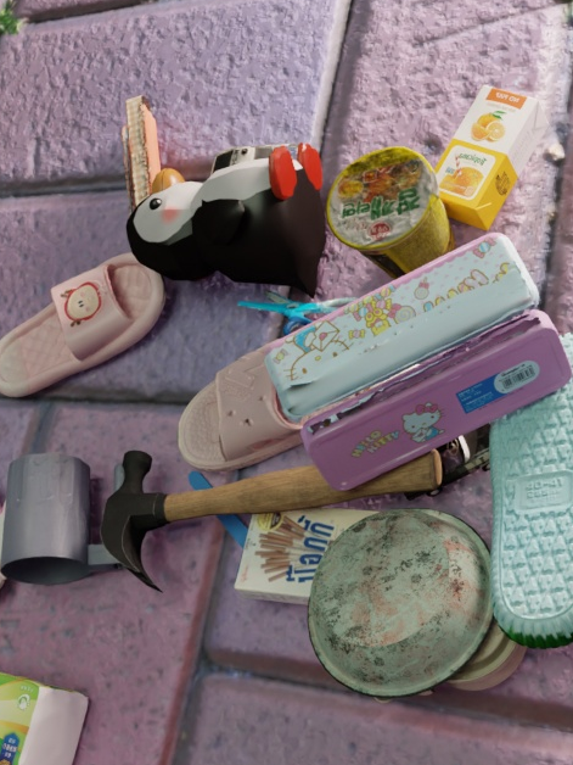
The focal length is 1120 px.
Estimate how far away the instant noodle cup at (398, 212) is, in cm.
98.1
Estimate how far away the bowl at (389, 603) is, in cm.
85.1
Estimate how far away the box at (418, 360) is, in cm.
86.0
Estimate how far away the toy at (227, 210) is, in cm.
105.7
